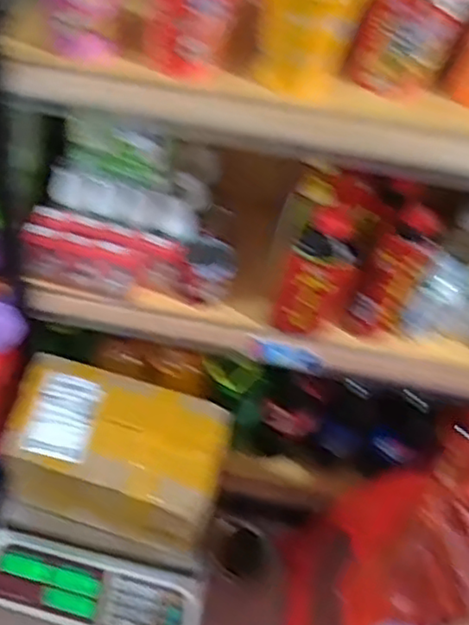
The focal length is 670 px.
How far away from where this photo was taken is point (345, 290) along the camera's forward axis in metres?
0.89

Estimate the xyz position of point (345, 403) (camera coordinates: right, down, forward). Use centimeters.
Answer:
(19.2, 15.8, 120.9)

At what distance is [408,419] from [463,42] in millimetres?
723

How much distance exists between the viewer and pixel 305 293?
898 mm

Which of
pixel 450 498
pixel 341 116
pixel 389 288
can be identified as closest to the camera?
pixel 341 116

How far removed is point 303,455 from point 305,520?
0.544 ft

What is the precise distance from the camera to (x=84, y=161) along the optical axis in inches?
35.24

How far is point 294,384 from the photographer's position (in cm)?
117.0

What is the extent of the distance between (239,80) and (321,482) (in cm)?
89.9

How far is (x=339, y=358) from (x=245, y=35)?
1.595 feet

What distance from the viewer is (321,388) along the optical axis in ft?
3.87

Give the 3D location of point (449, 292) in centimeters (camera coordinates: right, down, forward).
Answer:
(28.3, -2.8, 92.7)

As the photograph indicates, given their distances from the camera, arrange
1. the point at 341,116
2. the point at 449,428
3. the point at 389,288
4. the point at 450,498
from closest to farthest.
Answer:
the point at 341,116
the point at 450,498
the point at 389,288
the point at 449,428

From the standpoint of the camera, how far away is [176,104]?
26.51 inches

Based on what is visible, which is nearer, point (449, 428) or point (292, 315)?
point (292, 315)

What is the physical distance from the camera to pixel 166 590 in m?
1.04

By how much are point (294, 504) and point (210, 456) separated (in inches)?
19.89

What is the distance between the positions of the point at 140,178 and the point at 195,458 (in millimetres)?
392

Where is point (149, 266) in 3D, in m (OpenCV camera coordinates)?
(-0.117, -0.064, 0.914)

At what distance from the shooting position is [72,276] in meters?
0.93

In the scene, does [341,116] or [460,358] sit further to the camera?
[460,358]

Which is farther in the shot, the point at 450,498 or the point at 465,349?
the point at 465,349

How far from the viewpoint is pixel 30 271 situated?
0.94 m
